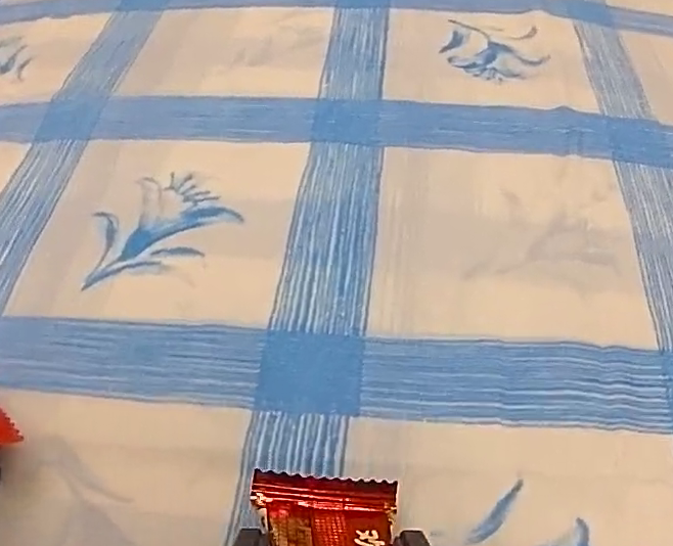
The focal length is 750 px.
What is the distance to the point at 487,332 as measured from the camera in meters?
0.216

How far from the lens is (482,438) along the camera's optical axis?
19.1 centimetres

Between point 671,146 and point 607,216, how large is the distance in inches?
2.30

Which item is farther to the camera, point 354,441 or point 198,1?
point 198,1

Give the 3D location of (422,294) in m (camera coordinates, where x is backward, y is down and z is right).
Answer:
(-0.227, 0.006, 0.026)

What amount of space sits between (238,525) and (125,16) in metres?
0.286

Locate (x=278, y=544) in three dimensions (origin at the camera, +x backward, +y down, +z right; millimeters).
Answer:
(-135, 50, -11)

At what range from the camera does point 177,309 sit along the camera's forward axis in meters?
0.225

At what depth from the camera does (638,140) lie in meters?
0.281

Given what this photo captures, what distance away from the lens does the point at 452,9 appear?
35.9cm

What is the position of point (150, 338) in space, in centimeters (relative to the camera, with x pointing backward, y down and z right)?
(-21.8, 1.9, -5.4)

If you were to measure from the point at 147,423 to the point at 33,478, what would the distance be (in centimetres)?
3.5

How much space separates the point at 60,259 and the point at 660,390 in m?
0.191

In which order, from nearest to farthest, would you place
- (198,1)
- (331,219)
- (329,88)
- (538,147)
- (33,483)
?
(33,483), (331,219), (538,147), (329,88), (198,1)

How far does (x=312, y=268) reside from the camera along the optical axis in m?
0.235

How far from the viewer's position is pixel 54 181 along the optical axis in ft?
0.896

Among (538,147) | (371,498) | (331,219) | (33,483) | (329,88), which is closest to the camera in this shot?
(371,498)

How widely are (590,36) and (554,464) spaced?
23.7 centimetres

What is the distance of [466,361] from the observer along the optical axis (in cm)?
20.8

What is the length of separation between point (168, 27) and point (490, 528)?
0.283 m

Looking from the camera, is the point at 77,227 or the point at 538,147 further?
the point at 538,147

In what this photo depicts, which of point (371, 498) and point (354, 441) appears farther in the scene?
point (354, 441)

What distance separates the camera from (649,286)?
22.8 centimetres
